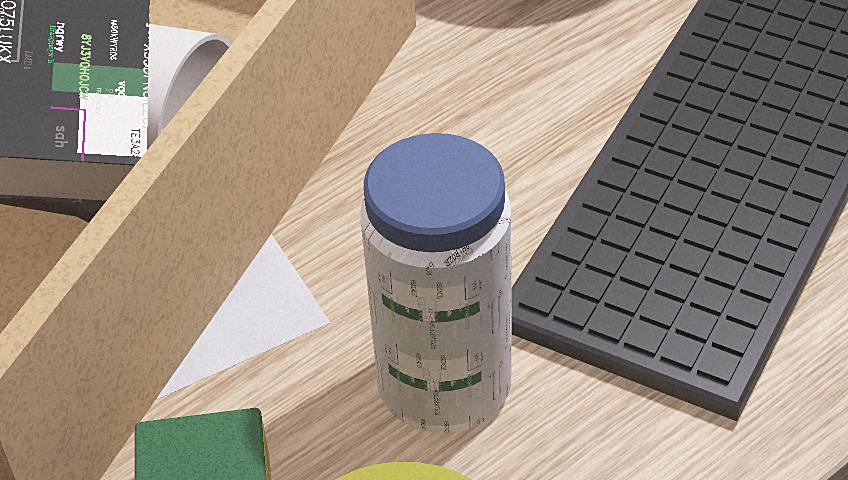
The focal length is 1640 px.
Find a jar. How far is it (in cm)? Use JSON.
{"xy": [439, 280], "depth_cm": 70.1}
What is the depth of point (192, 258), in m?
0.80
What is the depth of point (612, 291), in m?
0.82
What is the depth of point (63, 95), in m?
0.80
